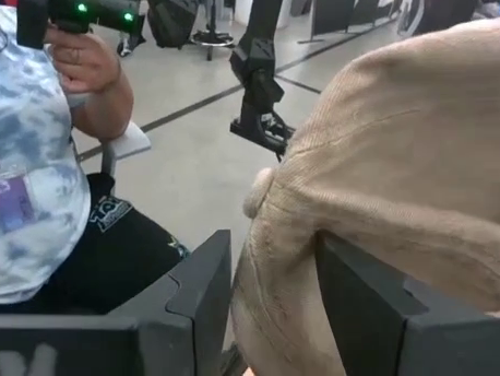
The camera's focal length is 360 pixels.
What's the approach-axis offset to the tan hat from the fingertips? 0.3 inches.
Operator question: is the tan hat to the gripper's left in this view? Nope.
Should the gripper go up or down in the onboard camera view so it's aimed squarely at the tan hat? Up.
